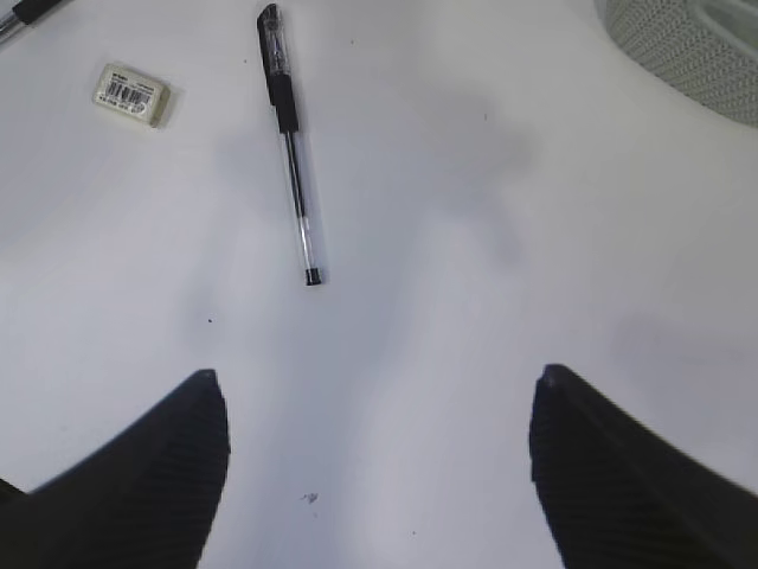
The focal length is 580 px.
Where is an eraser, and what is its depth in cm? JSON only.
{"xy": [132, 95], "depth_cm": 30.7}
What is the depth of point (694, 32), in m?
0.26
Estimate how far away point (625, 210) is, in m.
0.32
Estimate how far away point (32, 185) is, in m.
0.32
